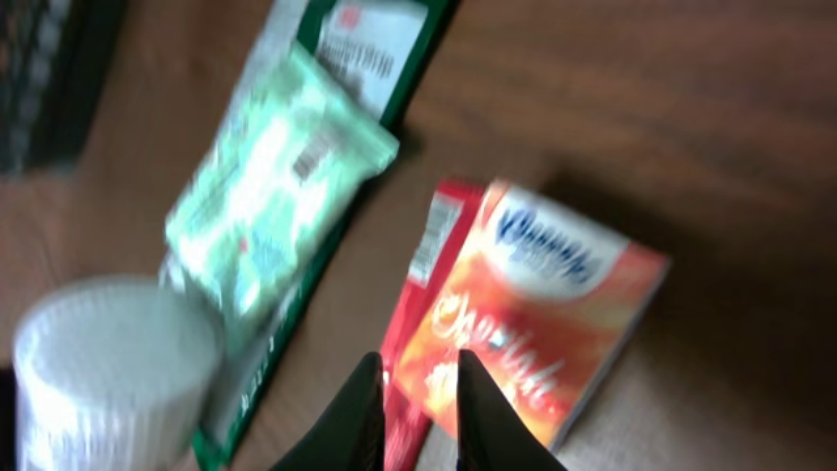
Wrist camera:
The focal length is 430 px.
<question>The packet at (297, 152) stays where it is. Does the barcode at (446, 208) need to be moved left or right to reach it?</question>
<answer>Left</answer>
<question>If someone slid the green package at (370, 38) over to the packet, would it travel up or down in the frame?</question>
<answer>Down</answer>
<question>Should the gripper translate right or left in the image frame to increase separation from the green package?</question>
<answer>Right</answer>
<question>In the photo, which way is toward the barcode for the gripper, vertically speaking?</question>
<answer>Up</answer>
